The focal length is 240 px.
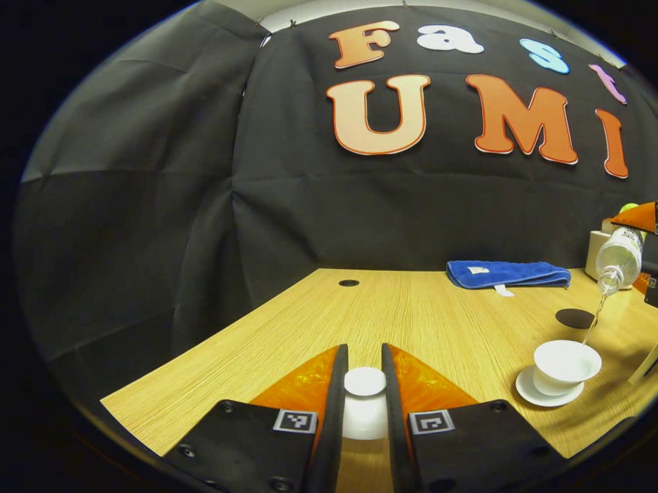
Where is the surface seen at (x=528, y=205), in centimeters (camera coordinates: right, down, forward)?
(56.4, -14.1, 48.3)

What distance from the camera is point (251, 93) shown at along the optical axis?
2.058 ft

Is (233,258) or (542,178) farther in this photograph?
(233,258)

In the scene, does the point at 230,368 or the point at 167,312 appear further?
the point at 167,312

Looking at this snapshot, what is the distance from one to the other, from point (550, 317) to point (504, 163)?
47.7cm

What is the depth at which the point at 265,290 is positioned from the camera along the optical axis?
0.80 meters

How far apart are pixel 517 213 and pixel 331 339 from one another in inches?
24.53

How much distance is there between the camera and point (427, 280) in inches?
24.32

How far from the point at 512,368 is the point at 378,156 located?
646mm

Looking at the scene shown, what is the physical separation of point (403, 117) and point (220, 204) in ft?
1.99

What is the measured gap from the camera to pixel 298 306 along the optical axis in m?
0.48

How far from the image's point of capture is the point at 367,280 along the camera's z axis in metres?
0.66

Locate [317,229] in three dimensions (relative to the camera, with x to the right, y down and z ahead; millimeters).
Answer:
(-39, -61, 752)

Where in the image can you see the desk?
[405, 312]

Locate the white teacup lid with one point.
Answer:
[365, 382]

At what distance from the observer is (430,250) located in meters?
0.65

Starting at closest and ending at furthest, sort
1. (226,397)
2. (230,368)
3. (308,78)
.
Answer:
(226,397) → (230,368) → (308,78)

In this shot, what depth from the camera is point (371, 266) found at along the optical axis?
733mm

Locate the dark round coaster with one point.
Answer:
[575, 318]

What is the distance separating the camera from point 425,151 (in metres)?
0.57

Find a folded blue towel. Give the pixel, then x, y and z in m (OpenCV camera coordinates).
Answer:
(507, 274), at (0.469, 0.084, 0.488)
